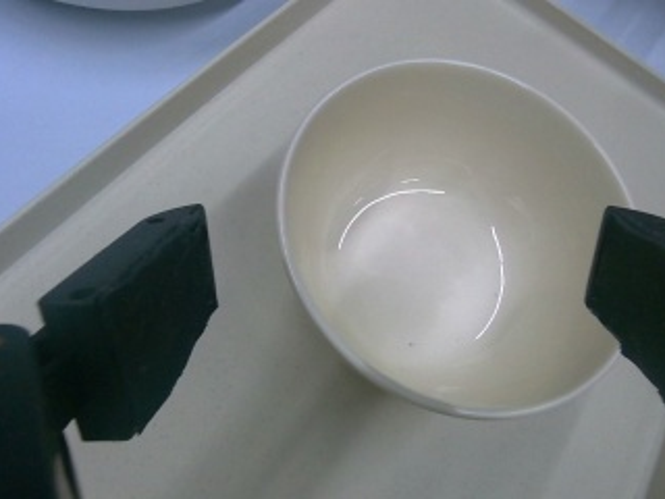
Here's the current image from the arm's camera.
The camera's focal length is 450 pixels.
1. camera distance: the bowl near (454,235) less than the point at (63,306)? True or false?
false
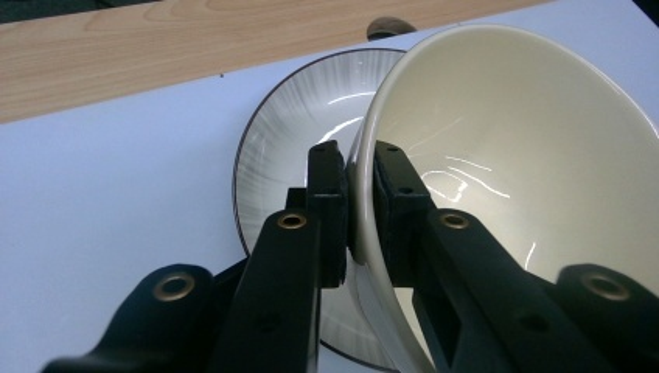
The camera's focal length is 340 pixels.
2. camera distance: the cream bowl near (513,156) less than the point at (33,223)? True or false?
true
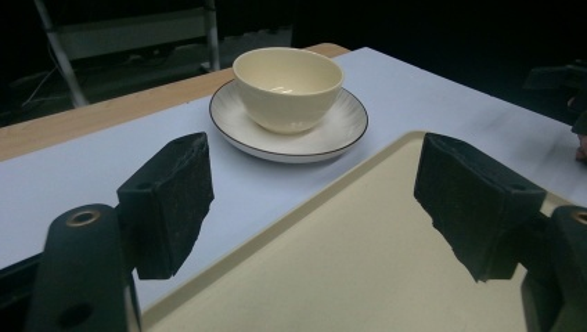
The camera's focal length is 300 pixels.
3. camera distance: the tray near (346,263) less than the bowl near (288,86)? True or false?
true
